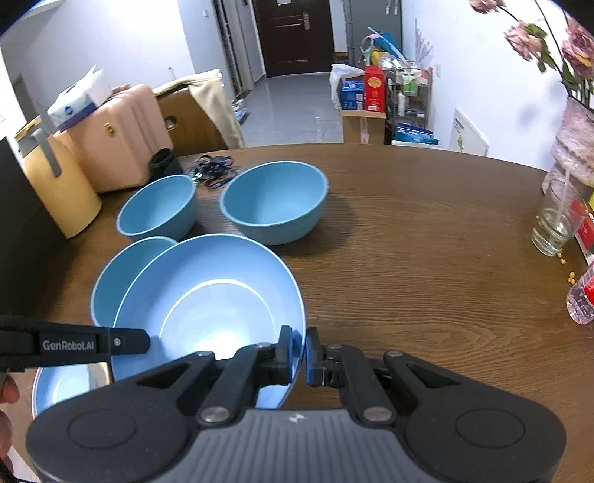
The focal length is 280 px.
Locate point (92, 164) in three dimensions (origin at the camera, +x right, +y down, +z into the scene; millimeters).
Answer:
(-510, -259, 511)

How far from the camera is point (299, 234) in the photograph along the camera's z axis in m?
0.359

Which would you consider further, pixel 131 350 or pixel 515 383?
pixel 515 383

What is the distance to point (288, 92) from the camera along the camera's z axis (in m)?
3.174

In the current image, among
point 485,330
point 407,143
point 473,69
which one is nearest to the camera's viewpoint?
point 485,330

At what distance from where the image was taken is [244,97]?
3.313 m

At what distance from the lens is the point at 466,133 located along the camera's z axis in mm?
1006

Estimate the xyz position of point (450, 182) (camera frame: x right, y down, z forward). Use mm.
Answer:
(289, -164, 453)

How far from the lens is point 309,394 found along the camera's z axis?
0.268 m

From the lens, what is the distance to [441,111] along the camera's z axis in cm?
131.6

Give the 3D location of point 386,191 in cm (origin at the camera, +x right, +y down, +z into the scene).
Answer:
(15.2, -13.4, 45.1)

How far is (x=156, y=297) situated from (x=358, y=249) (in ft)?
0.900

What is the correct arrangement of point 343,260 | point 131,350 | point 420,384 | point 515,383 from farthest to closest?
point 343,260 > point 515,383 > point 131,350 > point 420,384

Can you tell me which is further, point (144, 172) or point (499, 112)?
point (499, 112)

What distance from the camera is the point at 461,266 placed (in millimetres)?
338

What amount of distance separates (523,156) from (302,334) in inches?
36.75

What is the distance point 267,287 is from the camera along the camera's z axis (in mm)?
176

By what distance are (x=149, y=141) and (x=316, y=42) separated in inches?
170.89

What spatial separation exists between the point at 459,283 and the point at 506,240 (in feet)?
0.470

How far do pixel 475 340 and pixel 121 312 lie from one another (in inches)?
14.04

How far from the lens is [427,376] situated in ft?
0.243

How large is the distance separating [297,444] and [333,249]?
13.64 inches

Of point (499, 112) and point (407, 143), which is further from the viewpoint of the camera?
point (407, 143)
